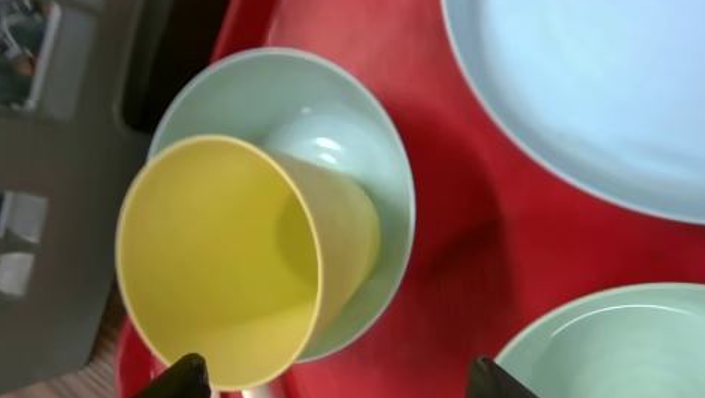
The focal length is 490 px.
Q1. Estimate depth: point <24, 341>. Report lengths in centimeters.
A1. about 24.7 cm

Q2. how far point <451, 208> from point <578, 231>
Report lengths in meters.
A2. about 0.049 m

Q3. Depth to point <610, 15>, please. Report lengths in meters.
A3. about 0.177 m

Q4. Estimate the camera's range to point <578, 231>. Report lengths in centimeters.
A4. about 18.7 cm

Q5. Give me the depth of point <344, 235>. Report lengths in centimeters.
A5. about 15.0 cm

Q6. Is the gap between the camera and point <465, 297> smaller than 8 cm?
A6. no

